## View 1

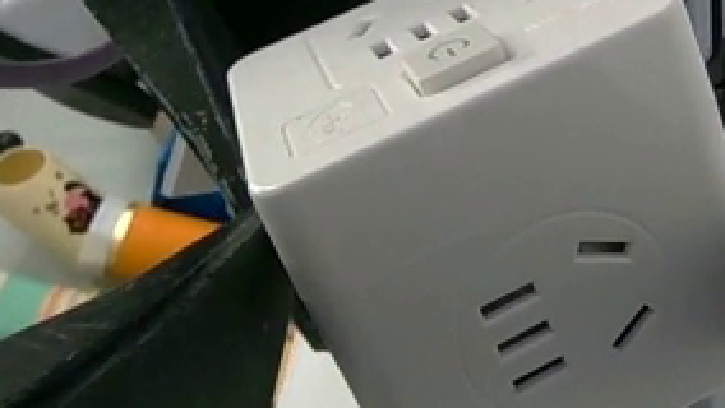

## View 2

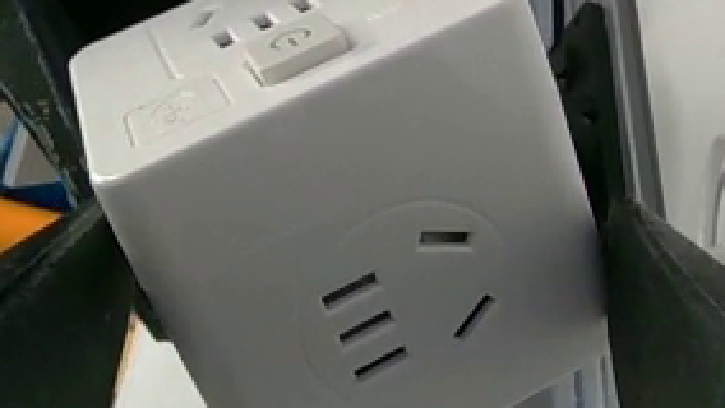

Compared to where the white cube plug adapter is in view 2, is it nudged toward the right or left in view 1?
right
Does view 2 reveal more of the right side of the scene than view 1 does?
yes
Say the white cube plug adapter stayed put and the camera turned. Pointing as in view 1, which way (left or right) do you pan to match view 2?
right
